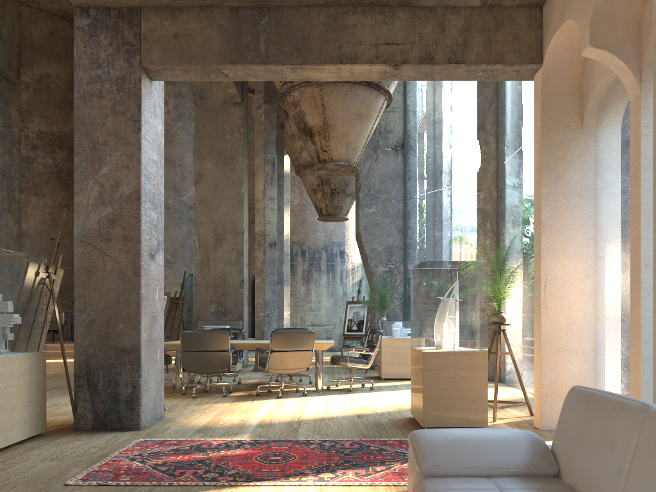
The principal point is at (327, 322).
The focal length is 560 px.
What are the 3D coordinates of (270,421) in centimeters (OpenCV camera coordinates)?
(-57, 99, 561)

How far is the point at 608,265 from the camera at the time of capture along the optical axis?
28574 millimetres

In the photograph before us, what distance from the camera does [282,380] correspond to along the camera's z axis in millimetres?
7614

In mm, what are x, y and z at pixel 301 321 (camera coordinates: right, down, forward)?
(-876, -28, 18541)

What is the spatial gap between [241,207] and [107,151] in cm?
702

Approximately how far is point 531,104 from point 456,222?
72.5 feet

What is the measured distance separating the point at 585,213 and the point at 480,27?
1.94m

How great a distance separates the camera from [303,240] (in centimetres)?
1854

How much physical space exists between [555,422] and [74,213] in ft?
15.7

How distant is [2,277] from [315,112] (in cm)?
3852

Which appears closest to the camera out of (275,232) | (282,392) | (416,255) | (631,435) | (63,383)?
(631,435)

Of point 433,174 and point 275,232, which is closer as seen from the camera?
point 275,232

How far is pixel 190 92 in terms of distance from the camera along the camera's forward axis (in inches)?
753

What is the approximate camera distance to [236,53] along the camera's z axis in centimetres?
511

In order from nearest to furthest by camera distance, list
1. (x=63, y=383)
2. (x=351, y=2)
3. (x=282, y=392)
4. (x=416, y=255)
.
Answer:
(x=351, y=2) → (x=282, y=392) → (x=63, y=383) → (x=416, y=255)

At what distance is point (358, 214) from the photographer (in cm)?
1158

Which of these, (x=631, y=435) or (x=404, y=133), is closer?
(x=631, y=435)

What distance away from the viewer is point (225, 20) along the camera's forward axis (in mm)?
5110

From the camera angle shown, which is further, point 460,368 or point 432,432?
point 460,368

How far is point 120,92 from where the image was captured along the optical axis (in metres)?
5.12

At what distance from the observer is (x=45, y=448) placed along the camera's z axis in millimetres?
4410

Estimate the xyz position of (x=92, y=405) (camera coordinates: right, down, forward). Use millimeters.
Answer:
(-2141, 761, 5120)

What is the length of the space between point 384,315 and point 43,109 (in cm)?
1501
